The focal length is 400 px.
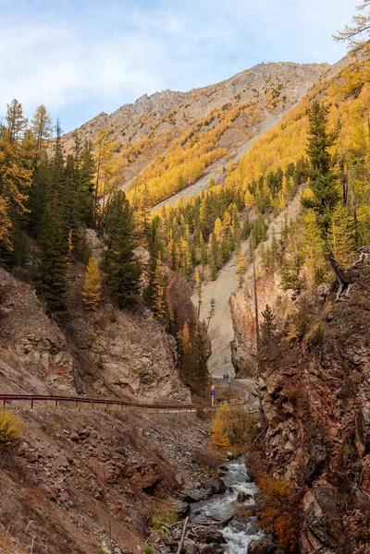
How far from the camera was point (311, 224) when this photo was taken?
32.5 metres

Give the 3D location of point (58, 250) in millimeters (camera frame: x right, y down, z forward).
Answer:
(-11398, -2380, 36031)

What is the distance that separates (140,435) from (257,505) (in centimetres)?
931

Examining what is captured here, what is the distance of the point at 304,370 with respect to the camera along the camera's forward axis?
66.6ft

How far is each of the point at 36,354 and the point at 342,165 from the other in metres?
28.0

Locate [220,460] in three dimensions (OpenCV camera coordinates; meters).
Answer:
(3.12, 16.07, 34.94)

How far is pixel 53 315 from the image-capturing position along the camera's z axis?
34688 mm

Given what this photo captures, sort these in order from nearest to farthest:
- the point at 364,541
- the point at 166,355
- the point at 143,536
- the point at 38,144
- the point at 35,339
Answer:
the point at 364,541 < the point at 143,536 < the point at 35,339 < the point at 166,355 < the point at 38,144

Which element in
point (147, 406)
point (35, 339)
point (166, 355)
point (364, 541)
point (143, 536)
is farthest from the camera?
point (166, 355)

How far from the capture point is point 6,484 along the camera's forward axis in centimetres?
1207

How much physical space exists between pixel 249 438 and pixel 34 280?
2635 centimetres

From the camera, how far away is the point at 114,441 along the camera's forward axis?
2256cm

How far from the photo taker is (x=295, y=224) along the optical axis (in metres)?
76.6

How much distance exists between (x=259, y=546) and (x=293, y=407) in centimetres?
710

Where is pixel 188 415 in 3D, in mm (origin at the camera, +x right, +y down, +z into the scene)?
(347, 14822, 42781)

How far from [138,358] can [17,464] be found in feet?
91.7

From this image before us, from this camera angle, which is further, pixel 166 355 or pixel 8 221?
pixel 166 355

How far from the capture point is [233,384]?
67.9 m

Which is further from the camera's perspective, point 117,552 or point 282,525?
point 282,525

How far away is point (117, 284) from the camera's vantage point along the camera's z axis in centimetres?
4341

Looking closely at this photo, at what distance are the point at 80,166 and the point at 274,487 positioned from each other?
59.0 m

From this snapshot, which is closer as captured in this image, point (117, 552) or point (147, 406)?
point (117, 552)

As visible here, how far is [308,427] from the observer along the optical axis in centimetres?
1870
